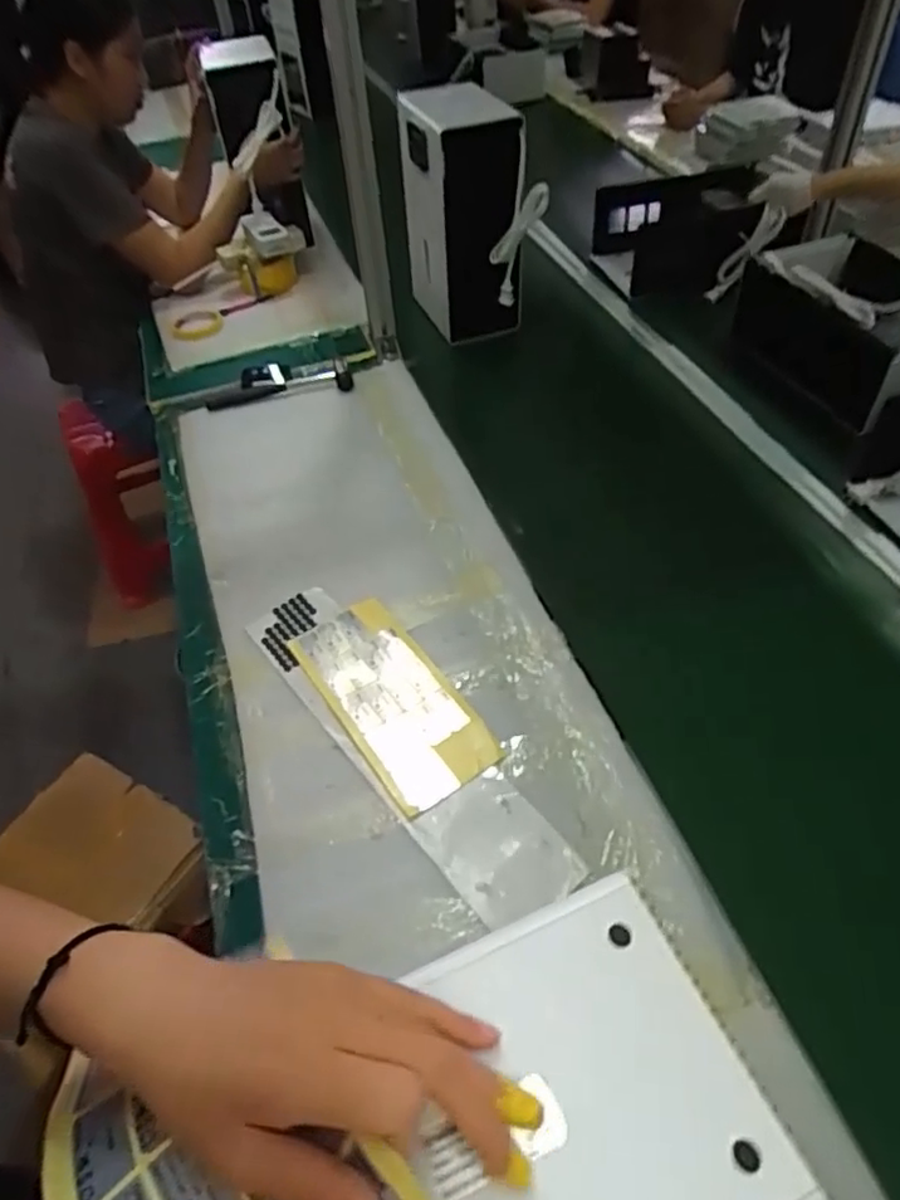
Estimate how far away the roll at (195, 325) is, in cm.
143.6
